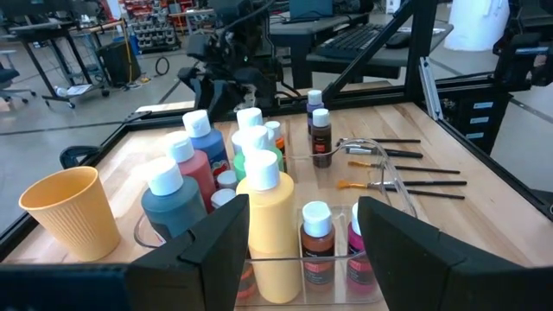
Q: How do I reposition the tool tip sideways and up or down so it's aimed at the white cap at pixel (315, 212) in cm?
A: right: 2.3, down: 7.9
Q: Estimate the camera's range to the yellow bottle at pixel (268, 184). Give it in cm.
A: 22.1
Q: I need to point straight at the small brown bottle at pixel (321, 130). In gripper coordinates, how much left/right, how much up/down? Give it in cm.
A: right: 5.8, down: 5.7
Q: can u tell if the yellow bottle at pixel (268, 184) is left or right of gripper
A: left
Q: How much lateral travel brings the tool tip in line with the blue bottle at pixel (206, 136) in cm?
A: left: 9.4
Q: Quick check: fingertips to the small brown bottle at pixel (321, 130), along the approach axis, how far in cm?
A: 34.8
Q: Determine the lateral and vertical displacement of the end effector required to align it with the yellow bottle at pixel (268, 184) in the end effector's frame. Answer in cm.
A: left: 1.9, down: 4.0
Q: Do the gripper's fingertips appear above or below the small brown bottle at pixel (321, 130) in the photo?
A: below
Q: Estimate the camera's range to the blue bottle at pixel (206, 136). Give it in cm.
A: 31.8
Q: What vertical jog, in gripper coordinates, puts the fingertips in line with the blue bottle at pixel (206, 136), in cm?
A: down: 3.1
